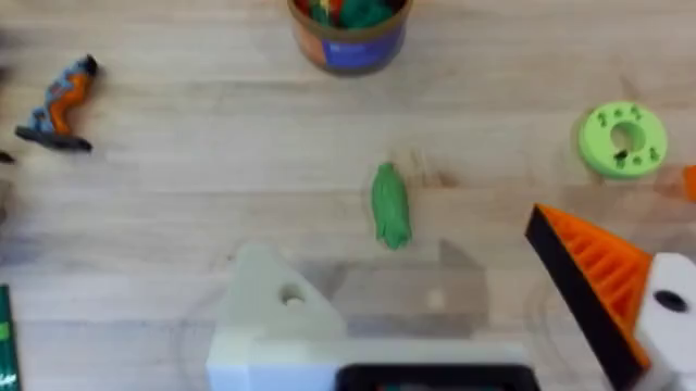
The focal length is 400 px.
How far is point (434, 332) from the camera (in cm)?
40.6
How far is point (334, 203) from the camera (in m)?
0.436
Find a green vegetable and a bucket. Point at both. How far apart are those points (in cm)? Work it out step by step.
Green vegetable: pixel (389, 200), depth: about 40.2 cm
Bucket: pixel (346, 50), depth: about 41.2 cm
Difference across the image: about 16.2 cm
Depth difference = 41.2 - 40.2 = 1.0 cm
Total distance = sqrt(difference across the image^2 + depth difference^2) = sqrt(16.2^2 + 1.0^2) = 16.2 cm
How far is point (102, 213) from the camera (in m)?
0.435
